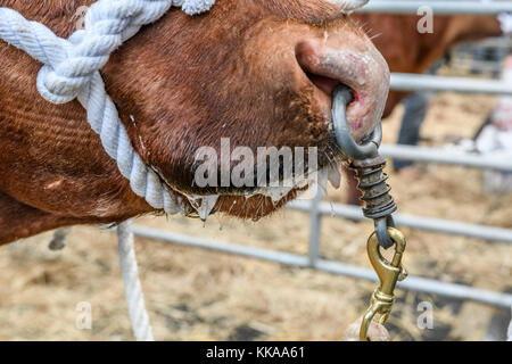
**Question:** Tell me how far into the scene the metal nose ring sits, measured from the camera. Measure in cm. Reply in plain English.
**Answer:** Somewhere near 83.9 cm.

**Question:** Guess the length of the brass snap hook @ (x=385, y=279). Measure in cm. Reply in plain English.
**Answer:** Approximately 11.7 cm.

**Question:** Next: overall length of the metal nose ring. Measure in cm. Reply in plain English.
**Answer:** Around 7.4 cm long.

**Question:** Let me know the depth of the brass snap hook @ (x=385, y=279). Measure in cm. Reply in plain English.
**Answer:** Roughly 89.6 cm.

